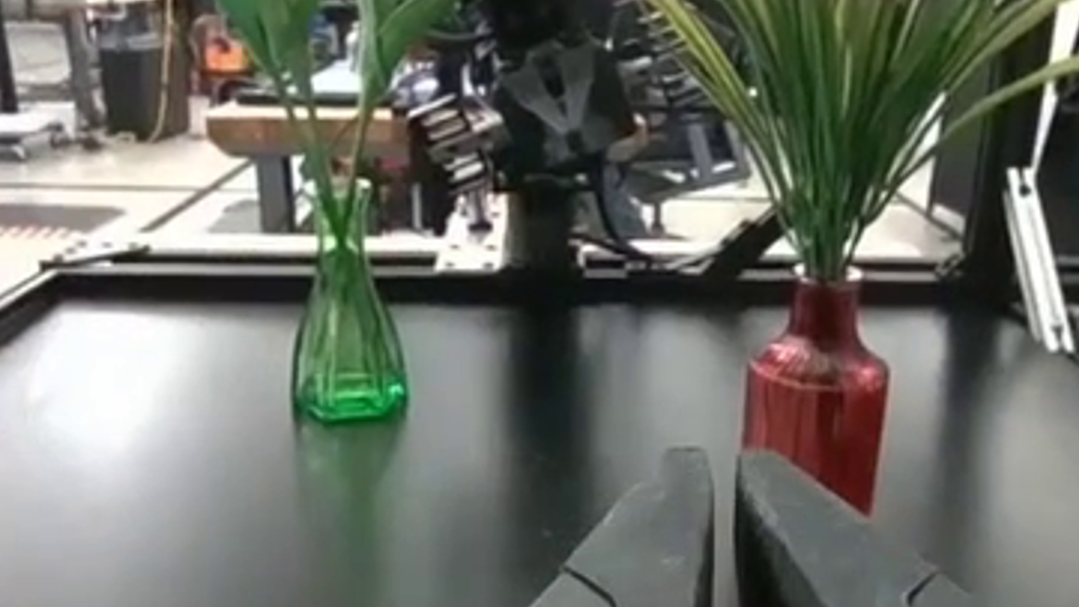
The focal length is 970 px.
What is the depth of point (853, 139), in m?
0.37
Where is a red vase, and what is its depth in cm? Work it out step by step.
Location: (820, 378)
Edge pixels: (749, 383), (886, 400)
Size in pixels = sqrt((886 - 749)**2 + (400 - 383)**2) = 138 px
Real size ~ 5.7 cm
Distance = focal length * real size / size in pixels = 970 * 5.7 / 138 = 40.1 cm
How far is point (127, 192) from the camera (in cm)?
444.1
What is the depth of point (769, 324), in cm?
71.2
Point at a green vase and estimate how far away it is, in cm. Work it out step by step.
Location: (348, 357)
Edge pixels: (351, 222), (351, 420)
Size in pixels = 420 - 222 = 198 px
Real size ~ 11.1 cm
Distance = focal length * real size / size in pixels = 970 * 11.1 / 198 = 54.4 cm
